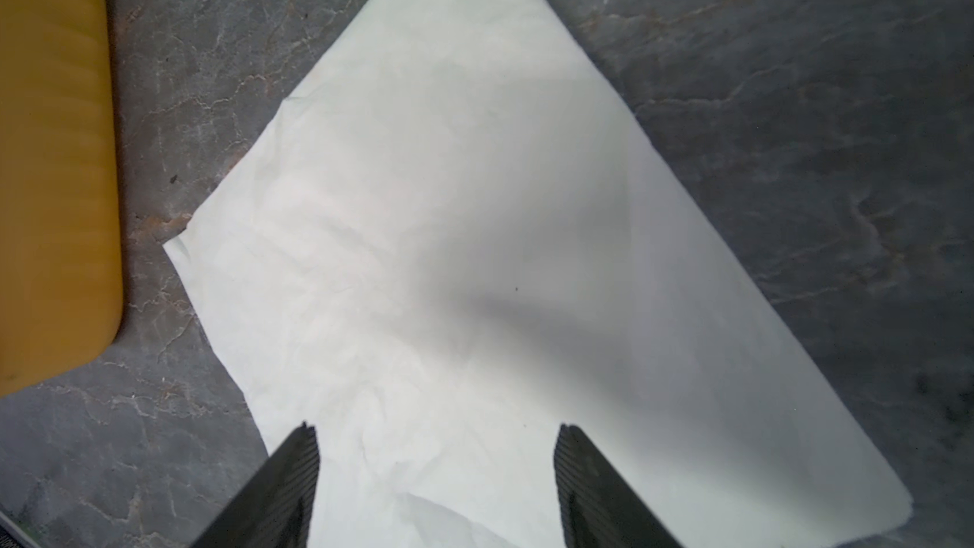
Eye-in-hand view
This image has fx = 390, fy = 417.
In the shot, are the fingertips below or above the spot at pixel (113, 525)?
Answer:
In the shot, the fingertips are above the spot at pixel (113, 525).
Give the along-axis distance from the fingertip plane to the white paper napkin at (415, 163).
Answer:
Close to 2.8in.
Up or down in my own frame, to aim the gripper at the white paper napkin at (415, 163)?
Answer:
It's up.
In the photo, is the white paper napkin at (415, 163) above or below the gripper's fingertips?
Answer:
The white paper napkin at (415, 163) appears above the gripper's fingertips in the photo.
